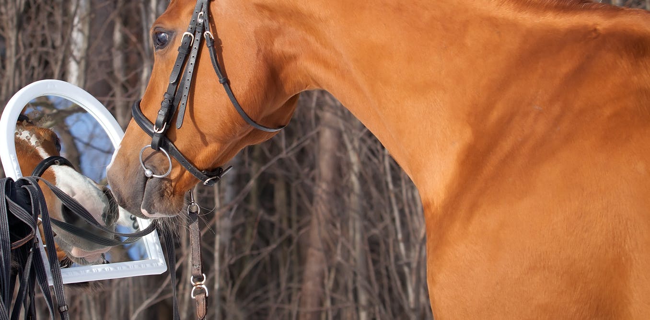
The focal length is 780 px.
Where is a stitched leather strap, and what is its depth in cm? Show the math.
Position in the image: (175, 153)
Edges: (131, 111), (215, 182)
Size in pixels = sqrt((215 - 131)^2 + (182 - 111)^2) = 110 px
True size ≈ 24.0 cm
Depth = focal length * true size / size in pixels = 780 * 24.0 / 110 = 170.2 cm
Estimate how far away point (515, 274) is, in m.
1.33
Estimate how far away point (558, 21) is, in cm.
140.6
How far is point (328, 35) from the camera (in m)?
1.56
